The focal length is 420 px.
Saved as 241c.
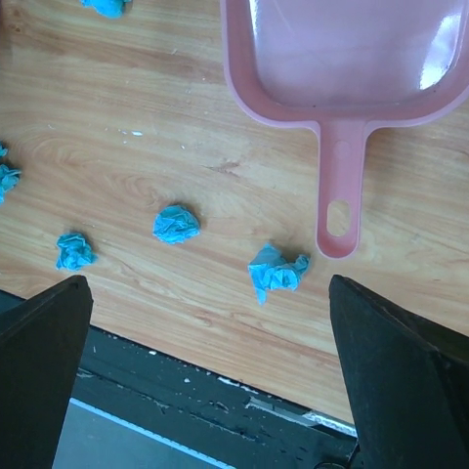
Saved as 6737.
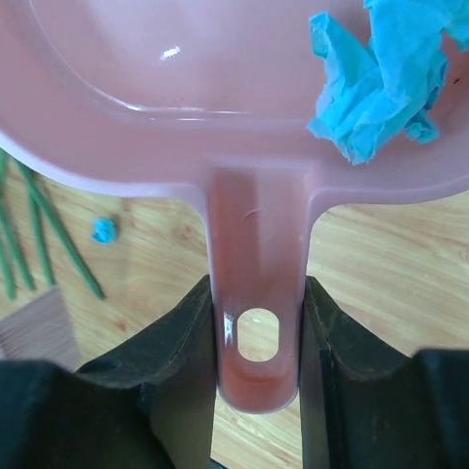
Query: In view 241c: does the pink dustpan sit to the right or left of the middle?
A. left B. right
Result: B
